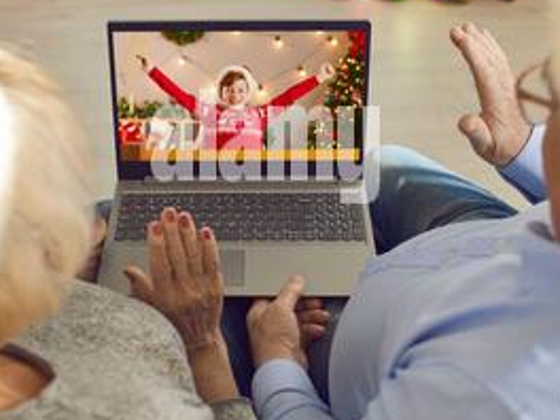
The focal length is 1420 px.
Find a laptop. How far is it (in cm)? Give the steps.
Location: (245, 147)
Edge pixels: (130, 22), (357, 274)
Size in pixels = √((357 − 130)² + (274 − 22)²) = 339 px
Physical size ≈ 44.4 cm
Depth = focal length × physical size ÷ size in pixels = 1420 × 44.4 ÷ 339 = 186.0 cm
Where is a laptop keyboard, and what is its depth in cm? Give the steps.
Location: (251, 215)
Edge pixels: (119, 211), (363, 221)
Size in pixels = √((363 − 119)² + (221 − 211)²) = 244 px
Physical size ≈ 31.5 cm
Depth = focal length × physical size ÷ size in pixels = 1420 × 31.5 ÷ 244 = 183.3 cm
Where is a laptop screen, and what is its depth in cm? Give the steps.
Location: (238, 94)
Edge pixels: (113, 98), (365, 92)
Size in pixels = √((365 − 113)² + (98 − 92)²) = 252 px
Physical size ≈ 33.0 cm
Depth = focal length × physical size ÷ size in pixels = 1420 × 33.0 ÷ 252 = 186.0 cm
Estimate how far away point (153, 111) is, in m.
1.871
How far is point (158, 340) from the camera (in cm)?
150.0
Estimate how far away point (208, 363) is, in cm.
165.3
